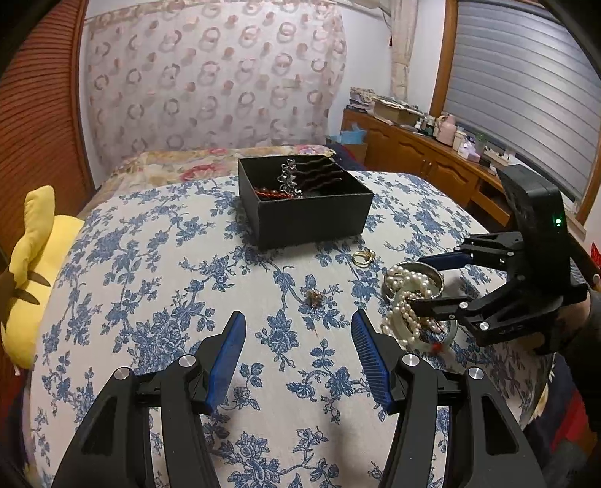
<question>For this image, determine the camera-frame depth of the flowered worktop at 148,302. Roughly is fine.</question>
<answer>In this image, the depth of the flowered worktop at 148,302 is roughly 17 centimeters.</answer>
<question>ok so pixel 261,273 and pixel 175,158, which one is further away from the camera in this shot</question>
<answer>Between pixel 175,158 and pixel 261,273, the one that lies farther from the camera is pixel 175,158.</answer>
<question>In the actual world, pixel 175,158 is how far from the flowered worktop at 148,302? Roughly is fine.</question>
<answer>The flowered worktop at 148,302 lies at a distance from pixel 175,158 of about 124 centimeters.</answer>
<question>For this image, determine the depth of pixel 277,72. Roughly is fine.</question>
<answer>The camera's distance to pixel 277,72 comes out to 162 centimeters.</answer>
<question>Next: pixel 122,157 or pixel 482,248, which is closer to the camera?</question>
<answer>Between pixel 122,157 and pixel 482,248, the one closer to the camera is pixel 482,248.</answer>
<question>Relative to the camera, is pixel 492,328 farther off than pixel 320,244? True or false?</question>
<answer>False</answer>
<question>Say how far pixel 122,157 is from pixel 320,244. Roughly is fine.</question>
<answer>The distance from pixel 122,157 to pixel 320,244 is 218 centimeters.</answer>
